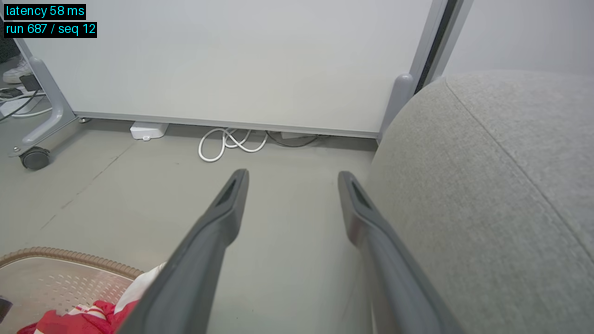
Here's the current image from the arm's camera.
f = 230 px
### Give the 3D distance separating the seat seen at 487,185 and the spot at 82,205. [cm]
72.1 cm.

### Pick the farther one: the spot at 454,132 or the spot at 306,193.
The spot at 306,193.

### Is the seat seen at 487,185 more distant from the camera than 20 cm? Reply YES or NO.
NO.

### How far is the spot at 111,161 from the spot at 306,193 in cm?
54.7 cm.

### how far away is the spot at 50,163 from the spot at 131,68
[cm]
36.7 cm.

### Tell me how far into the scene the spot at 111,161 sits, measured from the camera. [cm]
62.4 cm.

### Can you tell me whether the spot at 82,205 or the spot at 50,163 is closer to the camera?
The spot at 82,205.

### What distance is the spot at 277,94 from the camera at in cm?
57.3 cm.

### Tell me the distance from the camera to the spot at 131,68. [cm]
56.6 cm.

